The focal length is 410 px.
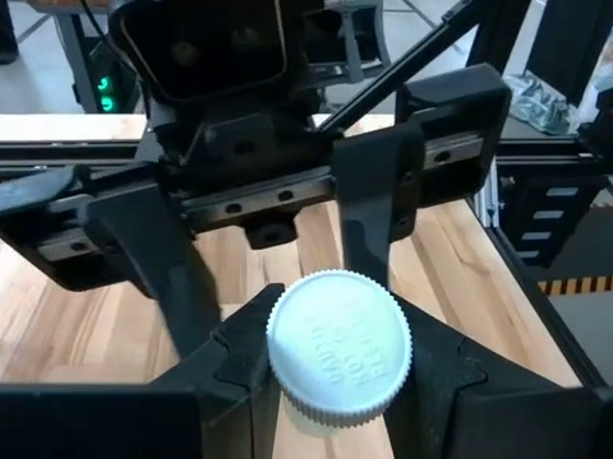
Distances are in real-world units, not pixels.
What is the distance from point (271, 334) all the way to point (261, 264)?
36.0 cm

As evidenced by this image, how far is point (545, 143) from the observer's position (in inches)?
23.86

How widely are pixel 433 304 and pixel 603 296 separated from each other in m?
1.542

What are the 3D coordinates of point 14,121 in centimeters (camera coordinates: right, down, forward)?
(-44.3, -16.4, 60.9)

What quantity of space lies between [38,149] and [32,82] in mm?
2555

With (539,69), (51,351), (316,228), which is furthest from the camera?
(539,69)

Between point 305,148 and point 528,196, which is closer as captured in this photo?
point 305,148

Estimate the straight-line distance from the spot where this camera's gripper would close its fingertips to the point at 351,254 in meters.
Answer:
0.025

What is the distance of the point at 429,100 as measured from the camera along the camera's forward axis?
14.0 centimetres

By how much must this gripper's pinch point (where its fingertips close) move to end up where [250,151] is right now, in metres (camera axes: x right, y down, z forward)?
(-0.025, -0.046, 0.029)

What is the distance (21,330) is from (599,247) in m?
2.035

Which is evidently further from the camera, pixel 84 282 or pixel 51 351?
pixel 51 351

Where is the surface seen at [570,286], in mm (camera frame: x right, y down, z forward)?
(1003, 216, 1593)

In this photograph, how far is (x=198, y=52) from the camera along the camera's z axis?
4.91 inches

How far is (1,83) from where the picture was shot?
2500 millimetres

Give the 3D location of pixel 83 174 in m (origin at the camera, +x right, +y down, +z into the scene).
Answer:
(-0.076, -0.019, 0.138)

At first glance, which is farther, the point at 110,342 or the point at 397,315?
the point at 110,342

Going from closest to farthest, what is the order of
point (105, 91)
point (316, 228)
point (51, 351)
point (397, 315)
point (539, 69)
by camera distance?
point (397, 315) < point (51, 351) < point (316, 228) < point (105, 91) < point (539, 69)

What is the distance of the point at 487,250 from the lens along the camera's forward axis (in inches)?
18.45

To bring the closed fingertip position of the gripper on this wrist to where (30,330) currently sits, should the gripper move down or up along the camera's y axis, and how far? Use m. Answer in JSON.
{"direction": "down", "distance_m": 0.070}

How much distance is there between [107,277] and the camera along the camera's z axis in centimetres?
15.6

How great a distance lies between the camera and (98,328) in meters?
0.361

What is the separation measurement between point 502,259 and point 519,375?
1.434 feet

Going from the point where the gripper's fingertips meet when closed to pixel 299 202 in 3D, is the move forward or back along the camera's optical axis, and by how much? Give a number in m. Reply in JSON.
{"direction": "forward", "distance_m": 0.038}

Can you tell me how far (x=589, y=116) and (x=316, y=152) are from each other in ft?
2.075

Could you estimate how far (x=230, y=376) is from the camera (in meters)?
0.060

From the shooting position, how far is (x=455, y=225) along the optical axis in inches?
19.71
